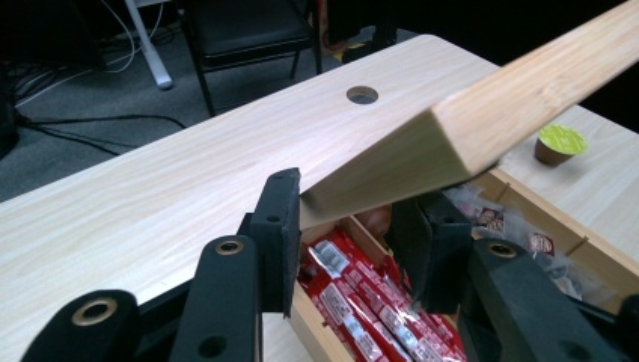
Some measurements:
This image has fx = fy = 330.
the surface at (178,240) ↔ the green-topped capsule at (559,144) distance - 45.0 cm
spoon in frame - No
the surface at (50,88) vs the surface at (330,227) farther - The surface at (50,88)
